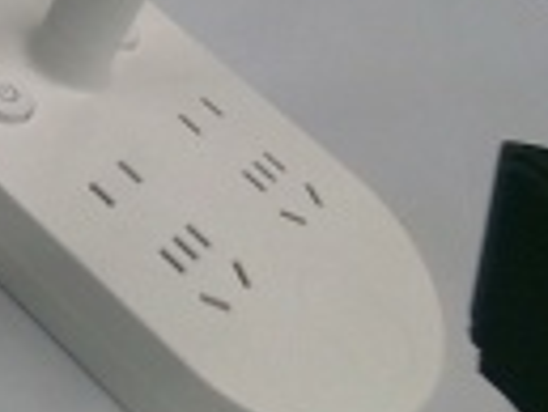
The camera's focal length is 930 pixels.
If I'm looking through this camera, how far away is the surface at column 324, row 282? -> ~25.7 centimeters.
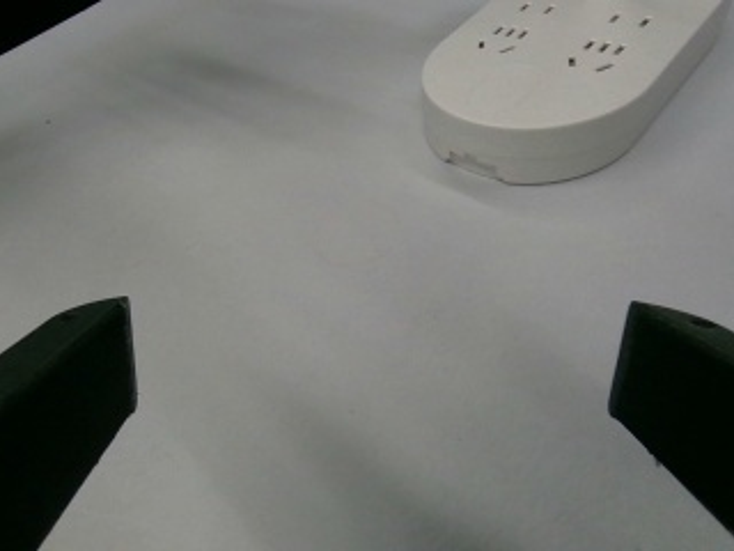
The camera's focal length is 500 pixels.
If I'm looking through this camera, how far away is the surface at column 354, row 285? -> ~20.8 centimeters.
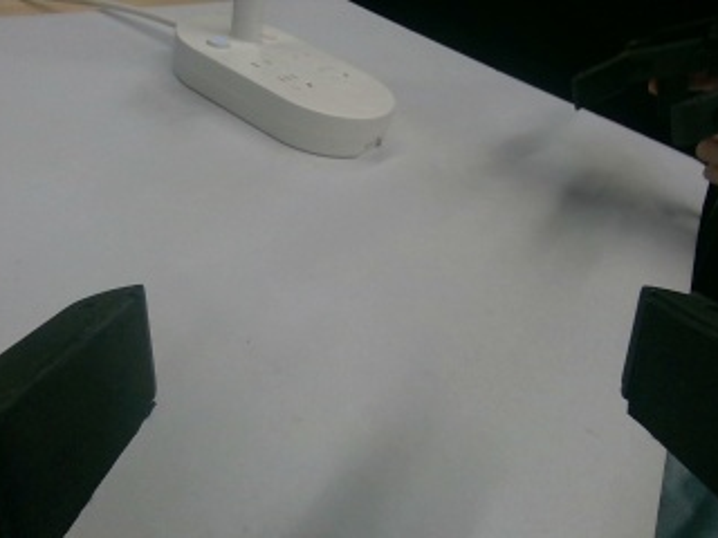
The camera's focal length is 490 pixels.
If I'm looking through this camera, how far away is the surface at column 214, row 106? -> ~33.6 centimeters.
